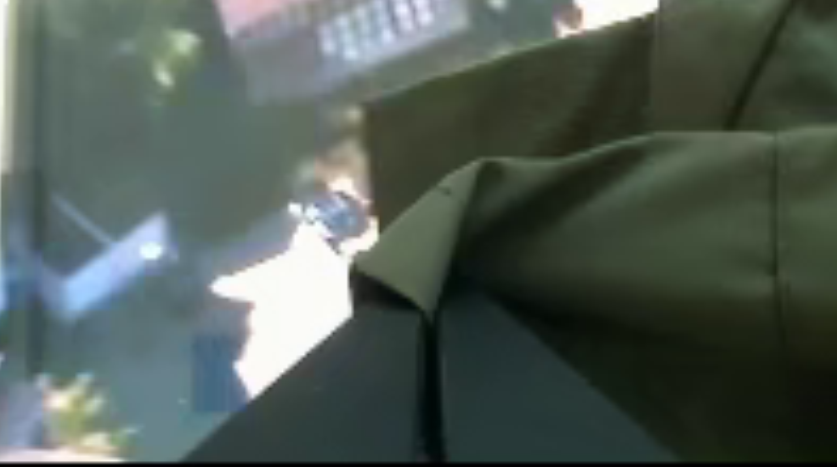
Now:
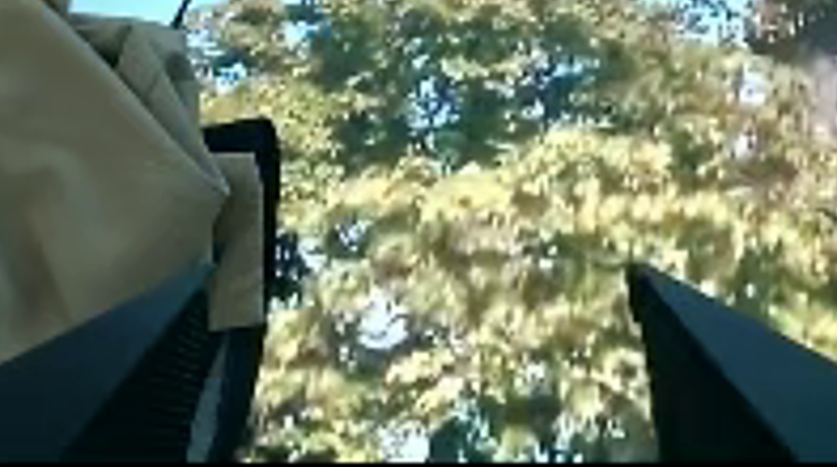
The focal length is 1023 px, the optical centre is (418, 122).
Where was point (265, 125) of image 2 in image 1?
out of view
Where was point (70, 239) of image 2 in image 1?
out of view
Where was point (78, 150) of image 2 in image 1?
out of view
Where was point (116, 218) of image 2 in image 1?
out of view
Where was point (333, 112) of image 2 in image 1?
out of view
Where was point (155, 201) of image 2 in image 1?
out of view
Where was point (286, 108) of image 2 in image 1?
out of view
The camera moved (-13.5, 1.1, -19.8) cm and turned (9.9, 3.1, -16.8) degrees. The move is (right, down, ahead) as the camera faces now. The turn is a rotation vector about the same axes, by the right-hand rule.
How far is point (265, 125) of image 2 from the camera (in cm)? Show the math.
Match in image 1: out of view, so can't triangulate
Depth ≈ 55.5 cm
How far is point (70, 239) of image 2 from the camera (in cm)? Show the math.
Match in image 1: out of view, so can't triangulate
Depth ≈ 47.0 cm
